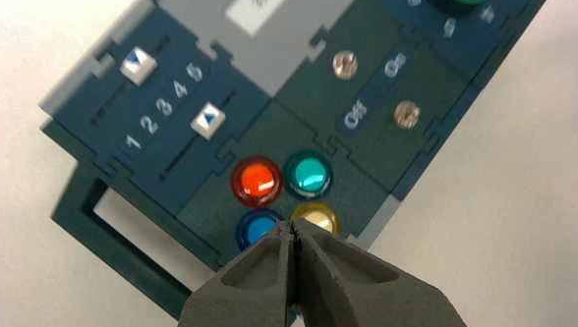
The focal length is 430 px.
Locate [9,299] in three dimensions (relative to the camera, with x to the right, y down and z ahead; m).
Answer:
(-0.220, 0.107, 0.319)

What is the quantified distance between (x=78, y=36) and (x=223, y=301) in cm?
34.7

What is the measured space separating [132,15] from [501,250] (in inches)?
14.26

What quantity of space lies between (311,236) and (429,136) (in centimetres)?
20.4

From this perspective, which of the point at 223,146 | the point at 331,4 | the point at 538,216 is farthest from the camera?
the point at 538,216

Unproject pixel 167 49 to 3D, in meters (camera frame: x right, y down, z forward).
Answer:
(-0.080, -0.075, 0.274)

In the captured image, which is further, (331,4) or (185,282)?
(185,282)

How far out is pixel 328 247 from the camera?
112mm

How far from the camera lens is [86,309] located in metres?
0.33

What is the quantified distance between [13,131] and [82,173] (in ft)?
0.42

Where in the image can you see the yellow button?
(317, 216)

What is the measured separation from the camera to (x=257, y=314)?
0.08 m

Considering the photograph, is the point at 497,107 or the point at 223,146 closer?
the point at 223,146

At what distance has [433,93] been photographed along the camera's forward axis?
302mm

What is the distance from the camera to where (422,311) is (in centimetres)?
7.7

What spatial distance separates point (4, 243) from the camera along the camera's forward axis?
32.4 centimetres

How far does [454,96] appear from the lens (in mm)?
305

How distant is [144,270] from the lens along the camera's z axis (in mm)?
257
